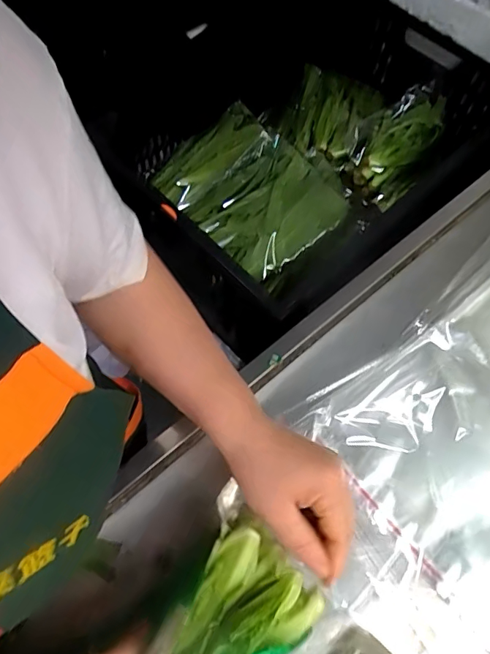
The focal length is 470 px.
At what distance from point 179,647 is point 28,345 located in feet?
0.766

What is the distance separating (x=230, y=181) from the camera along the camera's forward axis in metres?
0.684

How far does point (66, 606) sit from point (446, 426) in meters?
0.394

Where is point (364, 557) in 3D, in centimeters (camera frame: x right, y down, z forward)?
(11.0, 21.2, 42.8)

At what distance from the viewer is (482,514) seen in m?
0.448

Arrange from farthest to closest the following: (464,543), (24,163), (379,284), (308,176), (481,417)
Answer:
(308,176) > (379,284) > (481,417) > (464,543) > (24,163)

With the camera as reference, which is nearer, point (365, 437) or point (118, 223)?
point (118, 223)

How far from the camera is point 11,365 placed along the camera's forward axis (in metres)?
0.216

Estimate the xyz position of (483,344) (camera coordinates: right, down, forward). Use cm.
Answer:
(27.5, 2.1, 53.5)

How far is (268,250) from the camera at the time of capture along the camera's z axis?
0.659 m

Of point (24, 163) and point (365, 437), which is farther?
point (365, 437)

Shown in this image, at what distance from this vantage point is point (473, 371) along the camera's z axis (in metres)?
0.505

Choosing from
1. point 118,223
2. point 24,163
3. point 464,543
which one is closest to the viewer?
point 24,163

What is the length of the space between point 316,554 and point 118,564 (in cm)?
20.2

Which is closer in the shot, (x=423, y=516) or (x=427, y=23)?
(x=423, y=516)

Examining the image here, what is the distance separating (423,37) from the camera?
2.668ft

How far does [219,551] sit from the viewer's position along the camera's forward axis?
1.122 ft

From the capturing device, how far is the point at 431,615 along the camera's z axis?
1.343 feet

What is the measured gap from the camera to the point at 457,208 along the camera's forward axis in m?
0.603

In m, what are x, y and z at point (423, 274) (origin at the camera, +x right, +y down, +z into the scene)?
(0.216, -0.063, 0.563)

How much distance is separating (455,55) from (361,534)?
2.596 feet

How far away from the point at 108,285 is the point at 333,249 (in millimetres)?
387

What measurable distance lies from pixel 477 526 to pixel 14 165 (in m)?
0.479
